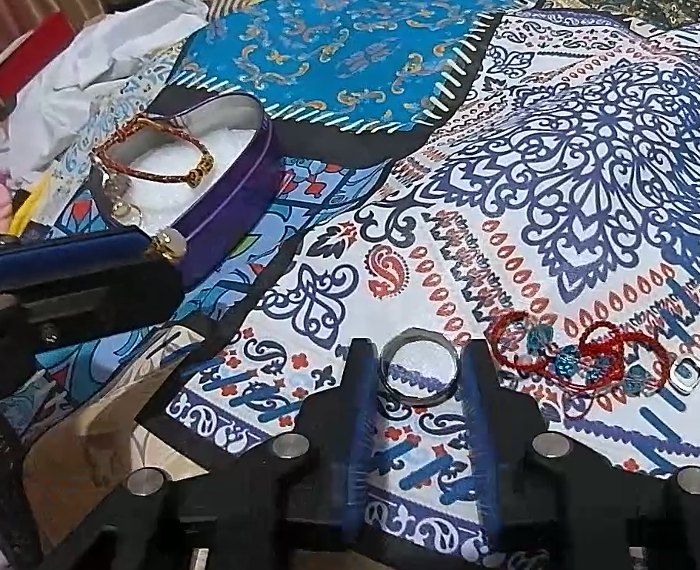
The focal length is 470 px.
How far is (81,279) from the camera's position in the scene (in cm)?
10.1

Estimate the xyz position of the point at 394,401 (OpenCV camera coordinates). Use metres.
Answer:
(0.011, 0.030, 0.121)

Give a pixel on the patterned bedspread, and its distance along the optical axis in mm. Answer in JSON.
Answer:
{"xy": [581, 162], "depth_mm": 142}

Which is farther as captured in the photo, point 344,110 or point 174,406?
point 344,110

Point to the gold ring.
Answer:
(167,243)

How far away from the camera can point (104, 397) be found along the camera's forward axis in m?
0.140

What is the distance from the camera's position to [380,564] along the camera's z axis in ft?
0.288

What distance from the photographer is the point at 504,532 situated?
0.068m

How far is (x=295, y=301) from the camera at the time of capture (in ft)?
0.489

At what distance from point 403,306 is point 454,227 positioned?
0.030 m

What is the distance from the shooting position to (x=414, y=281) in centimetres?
14.1

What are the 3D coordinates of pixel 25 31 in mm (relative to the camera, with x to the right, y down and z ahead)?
(-1241, -871, 1264)

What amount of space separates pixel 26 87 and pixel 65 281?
3.053 feet

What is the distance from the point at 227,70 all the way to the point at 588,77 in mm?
225

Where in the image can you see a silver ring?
(419,367)

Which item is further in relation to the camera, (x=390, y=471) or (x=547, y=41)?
(x=547, y=41)

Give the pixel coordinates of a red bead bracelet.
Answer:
(581, 350)

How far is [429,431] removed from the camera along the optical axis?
11.3 centimetres

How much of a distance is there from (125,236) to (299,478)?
9.0 centimetres

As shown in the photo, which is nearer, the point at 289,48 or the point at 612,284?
the point at 612,284

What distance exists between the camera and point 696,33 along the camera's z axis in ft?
0.568
